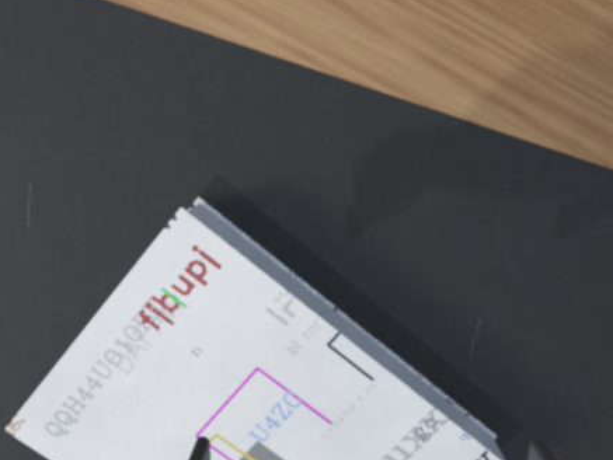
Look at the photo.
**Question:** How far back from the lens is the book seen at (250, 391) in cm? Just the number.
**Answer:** 19

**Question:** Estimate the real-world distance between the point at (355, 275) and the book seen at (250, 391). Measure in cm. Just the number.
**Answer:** 7

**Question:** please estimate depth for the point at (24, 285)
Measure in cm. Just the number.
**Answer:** 21

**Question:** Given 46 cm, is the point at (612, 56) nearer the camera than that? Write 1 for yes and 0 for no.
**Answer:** 1

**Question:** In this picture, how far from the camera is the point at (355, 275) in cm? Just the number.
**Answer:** 21

